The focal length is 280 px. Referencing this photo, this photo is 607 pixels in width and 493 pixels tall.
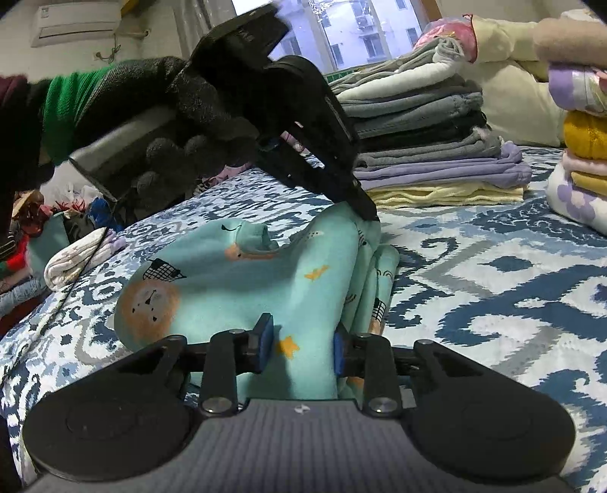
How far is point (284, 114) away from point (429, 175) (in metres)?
0.225

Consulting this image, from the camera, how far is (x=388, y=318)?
0.192 m

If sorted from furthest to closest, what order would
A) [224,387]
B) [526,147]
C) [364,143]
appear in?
[526,147]
[364,143]
[224,387]

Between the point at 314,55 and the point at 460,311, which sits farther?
the point at 314,55

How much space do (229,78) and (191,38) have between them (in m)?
2.159

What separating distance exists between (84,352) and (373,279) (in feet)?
1.066

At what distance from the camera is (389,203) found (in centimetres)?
38.4

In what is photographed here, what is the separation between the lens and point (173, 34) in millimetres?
1590

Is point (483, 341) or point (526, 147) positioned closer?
point (483, 341)

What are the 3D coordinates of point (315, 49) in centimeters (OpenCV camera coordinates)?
(10.6, -136.0, 150.8)

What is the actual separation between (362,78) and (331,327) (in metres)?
0.378

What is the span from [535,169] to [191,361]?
1.916 ft

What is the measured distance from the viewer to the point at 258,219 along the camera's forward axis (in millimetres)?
485

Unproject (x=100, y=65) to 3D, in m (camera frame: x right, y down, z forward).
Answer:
(-1.586, -1.519, 1.445)

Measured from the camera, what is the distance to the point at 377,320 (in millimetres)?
185

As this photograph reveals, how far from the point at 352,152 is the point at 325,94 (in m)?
0.046

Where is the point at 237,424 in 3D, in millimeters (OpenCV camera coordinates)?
(-13, 34, 49)

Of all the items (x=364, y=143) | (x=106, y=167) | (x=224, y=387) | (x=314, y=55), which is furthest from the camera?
(x=314, y=55)

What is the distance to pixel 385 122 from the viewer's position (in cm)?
34.8

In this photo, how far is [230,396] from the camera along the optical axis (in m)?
0.059

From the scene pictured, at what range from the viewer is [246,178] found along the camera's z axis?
1.051 meters

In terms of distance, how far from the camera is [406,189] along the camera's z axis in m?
0.354
